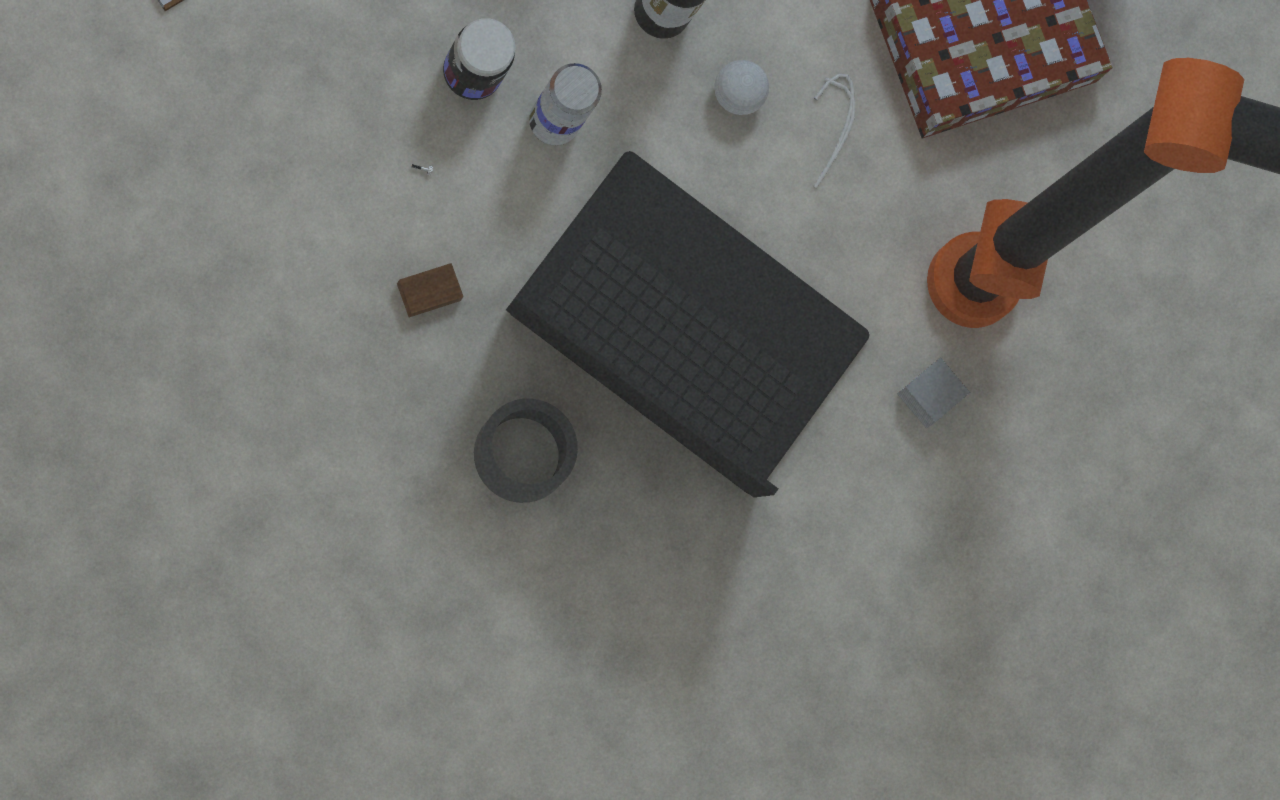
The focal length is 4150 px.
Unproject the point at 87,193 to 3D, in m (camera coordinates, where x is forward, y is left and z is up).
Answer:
(4.170, 0.556, 0.208)

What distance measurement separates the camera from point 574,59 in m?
4.294

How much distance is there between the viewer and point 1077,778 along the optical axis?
4251 millimetres

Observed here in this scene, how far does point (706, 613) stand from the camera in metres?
4.210

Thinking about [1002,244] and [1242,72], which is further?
[1242,72]

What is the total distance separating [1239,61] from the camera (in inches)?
174.56

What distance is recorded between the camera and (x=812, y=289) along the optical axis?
4.283m

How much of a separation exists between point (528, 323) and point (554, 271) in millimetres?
83

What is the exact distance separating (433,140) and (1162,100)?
90.7 centimetres

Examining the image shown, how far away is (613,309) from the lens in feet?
13.903

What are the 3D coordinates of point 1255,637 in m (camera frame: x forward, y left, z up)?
(4.316, -0.640, -0.247)

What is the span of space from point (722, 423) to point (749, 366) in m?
0.067

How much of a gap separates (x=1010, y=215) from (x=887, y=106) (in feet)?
0.856

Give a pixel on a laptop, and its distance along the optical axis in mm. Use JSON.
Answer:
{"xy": [689, 323], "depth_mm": 4251}

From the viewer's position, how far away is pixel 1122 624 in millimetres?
4291

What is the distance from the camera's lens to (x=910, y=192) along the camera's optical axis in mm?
4336
